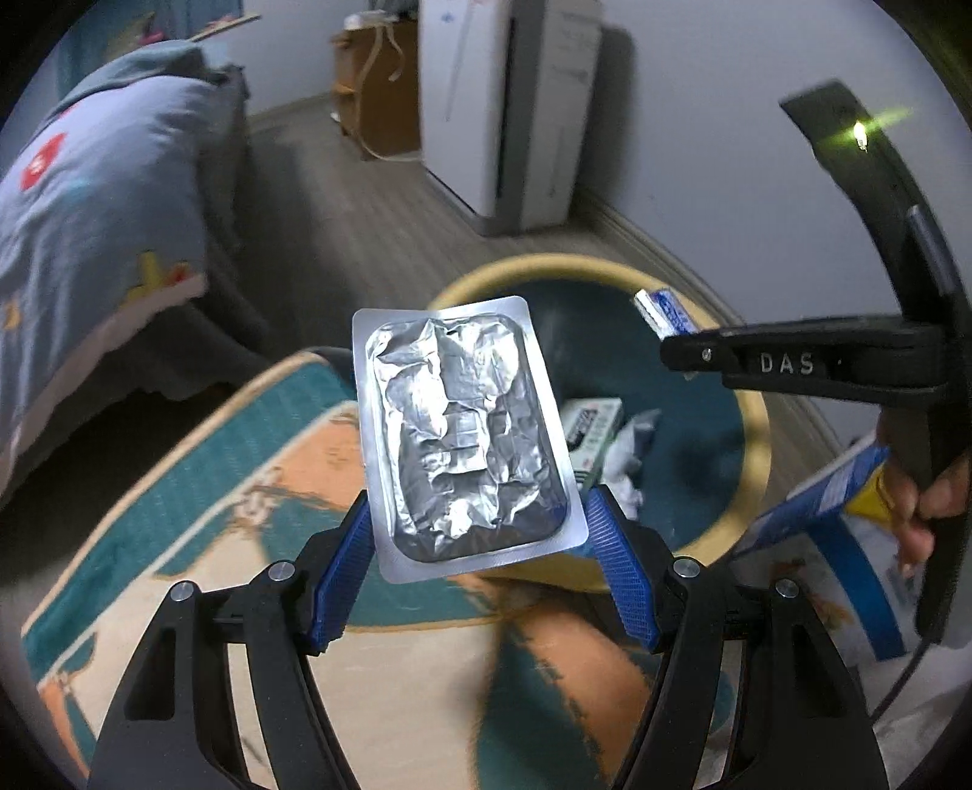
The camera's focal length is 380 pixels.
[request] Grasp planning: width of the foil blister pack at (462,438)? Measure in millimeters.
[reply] 63 millimeters or so.
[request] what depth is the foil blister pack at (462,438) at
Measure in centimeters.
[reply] Somewhere near 11.3 centimeters.
